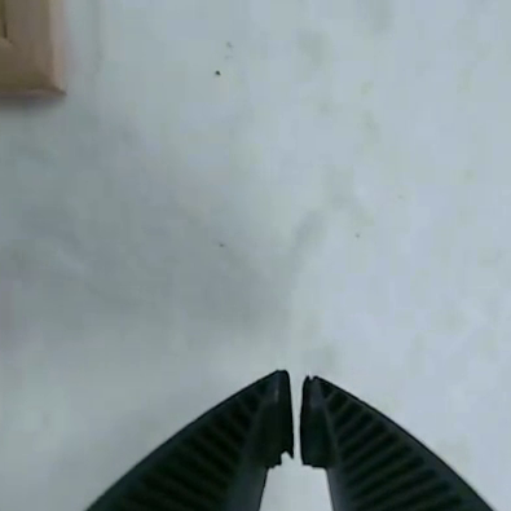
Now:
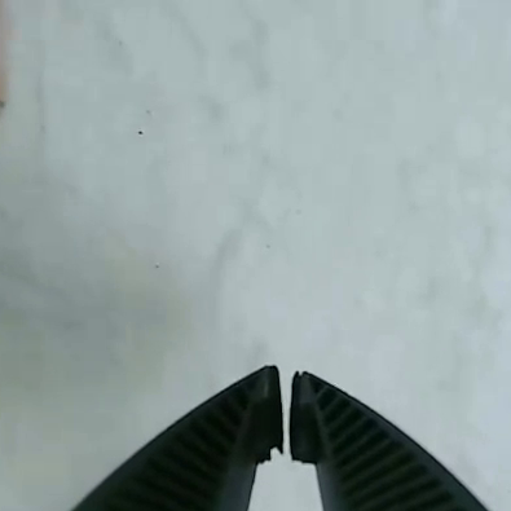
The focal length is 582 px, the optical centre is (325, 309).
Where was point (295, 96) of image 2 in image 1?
[420, 47]
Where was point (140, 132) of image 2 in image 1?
[220, 73]
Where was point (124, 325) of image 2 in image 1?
[180, 308]
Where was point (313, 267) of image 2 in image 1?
[407, 268]
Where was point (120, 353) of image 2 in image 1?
[172, 339]
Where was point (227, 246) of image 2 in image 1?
[308, 230]
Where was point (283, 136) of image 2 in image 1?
[397, 99]
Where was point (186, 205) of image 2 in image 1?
[266, 174]
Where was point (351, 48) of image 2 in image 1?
out of view
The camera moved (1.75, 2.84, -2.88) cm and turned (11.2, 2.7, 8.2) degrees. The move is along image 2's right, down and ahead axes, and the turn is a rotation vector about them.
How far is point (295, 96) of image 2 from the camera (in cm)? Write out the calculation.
In image 1: (420, 47)
Lens distortion: small
With the camera's turn undone = (420, 47) rotated by (-11.2, -2.7, -8.2) degrees = (359, 167)
Shift in y = 167 − 96 = 71 px
Pixels from centre = 167 − 309 = -142 px
Depth = (focal length × move down − pixels from centre × move ahead) ÷ shift = (582 × 2.84 − (-142) × (-2.88)) ÷ 71 = (1652.88 − 408.96) ÷ 71 = 1243.92 ÷ 71 = 17.5 cm
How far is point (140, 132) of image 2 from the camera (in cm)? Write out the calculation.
In image 1: (220, 73)
Lens distortion: small
With the camera's turn undone = (220, 73) rotated by (-11.2, -2.7, -8.2) degrees = (175, 213)
Shift in y = 213 − 132 = 81 px
Pixels from centre = 213 − 309 = -96 px
Depth = (focal length × move down − pixels from centre × move ahead) ÷ shift = (582 × 2.84 − (-96) × (-2.88)) ÷ 81 = (1652.88 − 276.48) ÷ 81 = 1376.4 ÷ 81 = 17.0 cm
